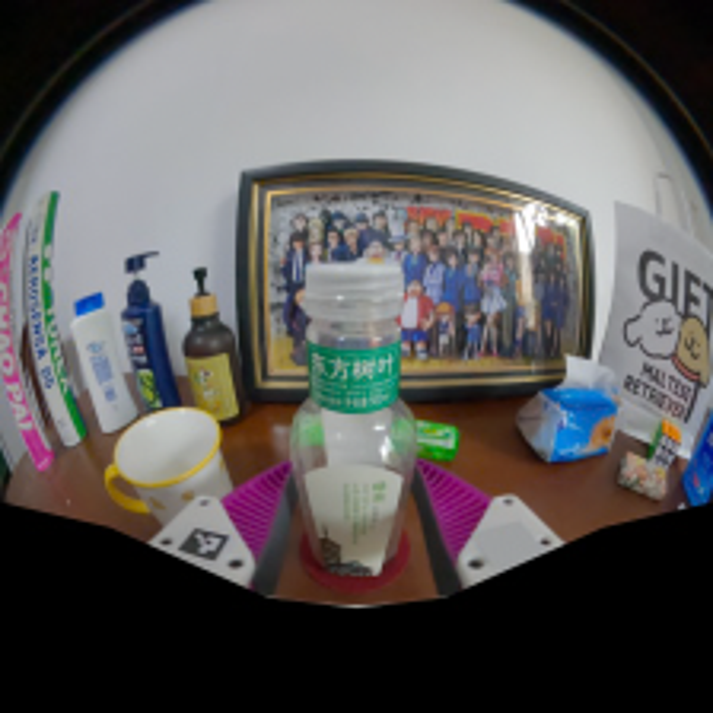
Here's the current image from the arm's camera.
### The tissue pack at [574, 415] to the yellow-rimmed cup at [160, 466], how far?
approx. 42.4 centimetres

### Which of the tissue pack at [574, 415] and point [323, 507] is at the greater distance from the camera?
the tissue pack at [574, 415]

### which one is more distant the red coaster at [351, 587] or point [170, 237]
point [170, 237]

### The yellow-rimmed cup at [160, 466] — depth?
approx. 18.0 centimetres

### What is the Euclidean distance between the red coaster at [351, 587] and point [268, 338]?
approx. 32.2 centimetres

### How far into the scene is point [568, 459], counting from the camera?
approx. 23.7 centimetres

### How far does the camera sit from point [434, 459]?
approx. 27.9 centimetres

